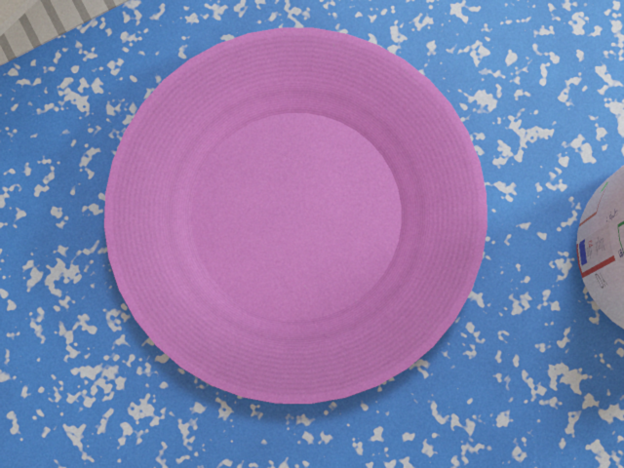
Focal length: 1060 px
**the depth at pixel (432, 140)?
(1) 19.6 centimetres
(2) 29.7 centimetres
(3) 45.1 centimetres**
3

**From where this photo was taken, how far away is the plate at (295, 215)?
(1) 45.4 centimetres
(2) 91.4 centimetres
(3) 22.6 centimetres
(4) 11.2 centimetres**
1

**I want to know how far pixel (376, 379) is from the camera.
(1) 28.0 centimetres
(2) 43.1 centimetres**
2

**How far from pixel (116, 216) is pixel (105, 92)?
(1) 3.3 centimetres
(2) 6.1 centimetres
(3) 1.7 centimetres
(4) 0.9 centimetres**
2

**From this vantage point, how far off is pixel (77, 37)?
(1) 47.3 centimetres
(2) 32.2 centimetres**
1

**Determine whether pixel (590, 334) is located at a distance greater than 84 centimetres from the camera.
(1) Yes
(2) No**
2

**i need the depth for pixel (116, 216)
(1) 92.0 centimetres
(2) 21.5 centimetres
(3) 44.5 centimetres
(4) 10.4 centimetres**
3

